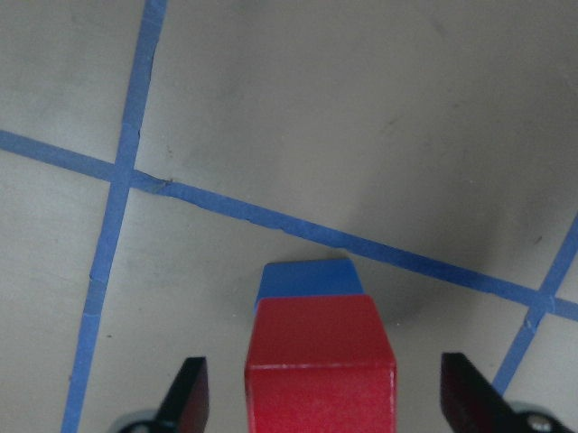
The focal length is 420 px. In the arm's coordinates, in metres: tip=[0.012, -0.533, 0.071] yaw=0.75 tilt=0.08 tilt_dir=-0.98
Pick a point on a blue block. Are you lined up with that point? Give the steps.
Blue block: at (316, 277)
Where the gripper would land: (321, 367)
Offset right in the picture ≈ 0.000 m
Offset up in the picture ≈ 0.018 m
Picture right, in the arm's axes = (cos(yaw), sin(yaw)) = (cos(0.75), sin(0.75)) = (0.732, 0.682)
Picture up, in the arm's axes = (-sin(yaw), cos(yaw)) = (-0.682, 0.732)
Move = offset right × picture right + offset up × picture up = 0.000 × (0.732, 0.682) + 0.018 × (-0.682, 0.732) = (-0.012, 0.013) m
Target = tip + move = (0.012, -0.533) + (-0.012, 0.013) = (0.000, -0.520) m
Distance to move = √((-0.012)² + 0.013²) = 0.018 m
Lined up (within 0.02 m)? 0.018 < 0.02, so yes
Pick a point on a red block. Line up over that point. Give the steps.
Red block: at (320, 369)
Where the gripper would land: (321, 367)
Offset right in the picture ≈ -0.002 m
Offset up in the picture ≈ 0.014 m
Picture right, in the arm's axes = (cos(yaw), sin(yaw)) = (cos(0.75), sin(0.75)) = (0.732, 0.682)
Picture up, in the arm's axes = (-sin(yaw), cos(yaw)) = (-0.682, 0.732)
Move = offset right × picture right + offset up × picture up = -0.002 × (0.732, 0.682) + 0.014 × (-0.682, 0.732) = (-0.011, 0.009) m
Target = tip + move = (0.012, -0.533) + (-0.011, 0.009) = (0.001, -0.524) m
Distance to move = √((-0.011)² + 0.009²) = 0.014 m
Lined up before moving (within 0.02 m)? 0.014 < 0.02, so yes
